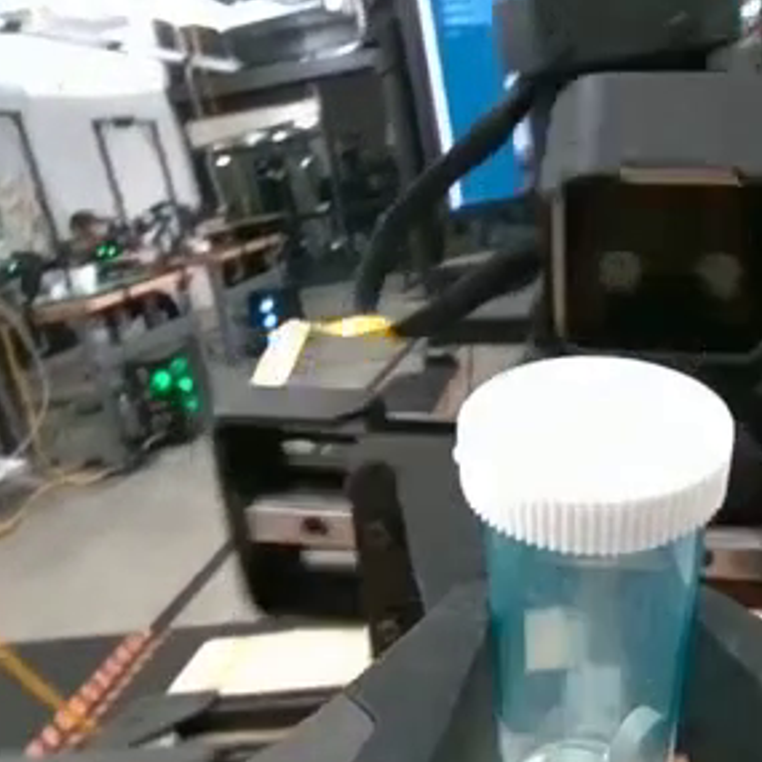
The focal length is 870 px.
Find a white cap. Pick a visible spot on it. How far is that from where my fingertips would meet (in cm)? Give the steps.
Where the fingertips would meet: pixel (579, 636), depth ≈ 11.0 cm
White cap: pixel (594, 437), depth ≈ 7.7 cm
Forward = object depth - fingertip depth = 7.7 - 11.0 = -3.3 cm
Right of the fingertips ≈ -0.2 cm
Down from the fingertips ≈ -2.3 cm
Total distance = sqrt(forward^2 + right^2 + down^2) = sqrt((-3.3)^2 + (-0.2)^2 + (-2.3)^2) = 4.0 cm
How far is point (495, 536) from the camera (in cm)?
8.2
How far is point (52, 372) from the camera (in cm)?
422.9
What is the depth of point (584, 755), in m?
0.097
